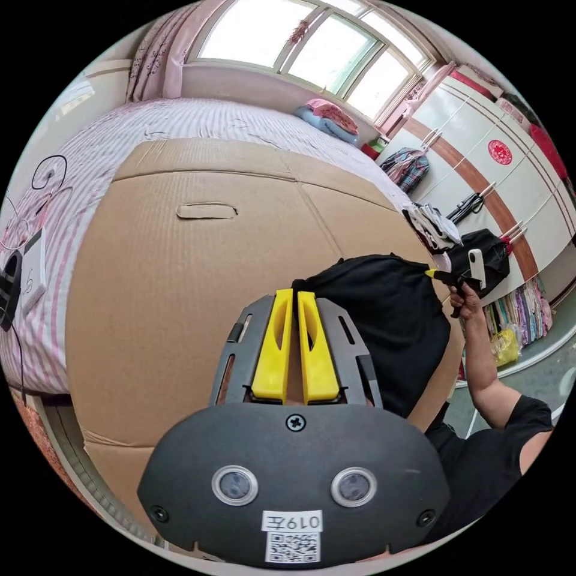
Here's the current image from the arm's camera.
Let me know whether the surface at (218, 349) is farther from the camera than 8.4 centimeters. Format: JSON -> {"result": true}
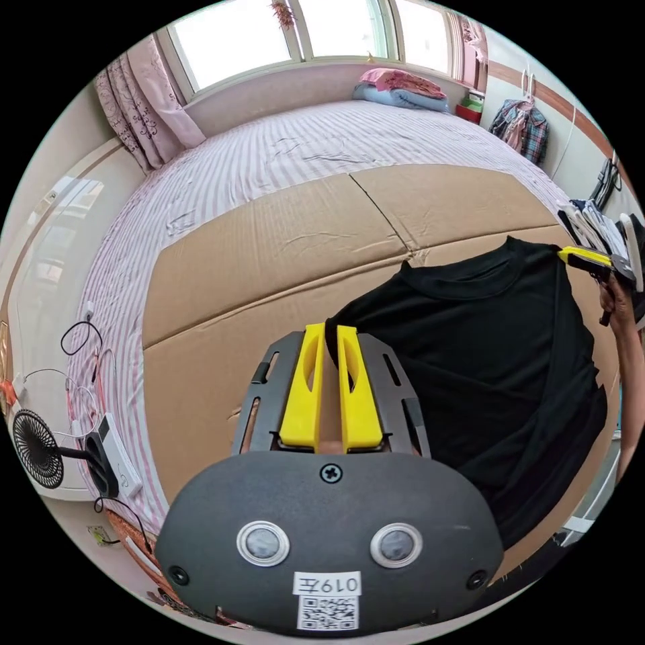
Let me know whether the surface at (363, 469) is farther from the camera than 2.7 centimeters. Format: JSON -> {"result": true}
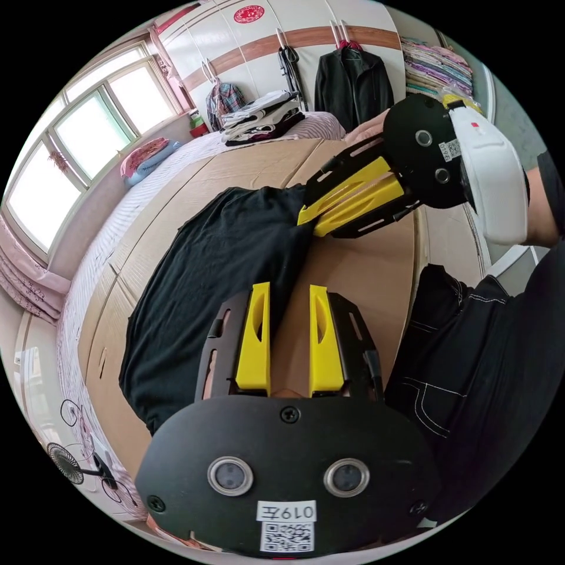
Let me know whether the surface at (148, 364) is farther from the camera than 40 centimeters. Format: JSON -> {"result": false}
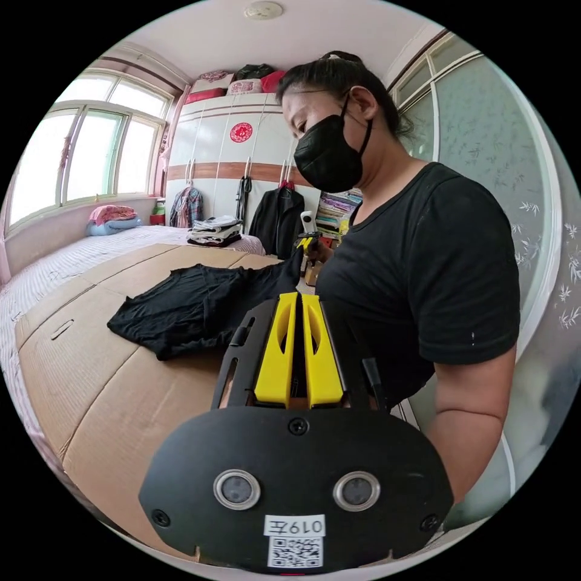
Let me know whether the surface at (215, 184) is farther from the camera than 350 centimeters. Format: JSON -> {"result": false}
